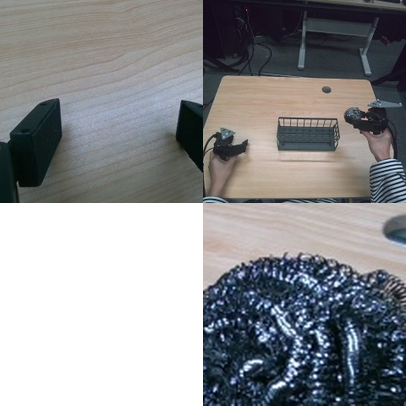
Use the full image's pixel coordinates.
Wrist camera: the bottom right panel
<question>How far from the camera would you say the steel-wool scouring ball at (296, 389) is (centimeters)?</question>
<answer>7.7</answer>
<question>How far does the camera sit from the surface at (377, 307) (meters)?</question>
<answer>0.085</answer>
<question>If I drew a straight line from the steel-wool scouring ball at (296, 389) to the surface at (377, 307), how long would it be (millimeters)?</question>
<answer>25</answer>
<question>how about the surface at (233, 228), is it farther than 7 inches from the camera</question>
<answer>Yes.</answer>
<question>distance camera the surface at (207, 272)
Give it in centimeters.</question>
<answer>37.1</answer>
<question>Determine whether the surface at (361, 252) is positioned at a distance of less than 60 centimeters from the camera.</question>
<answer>Yes.</answer>
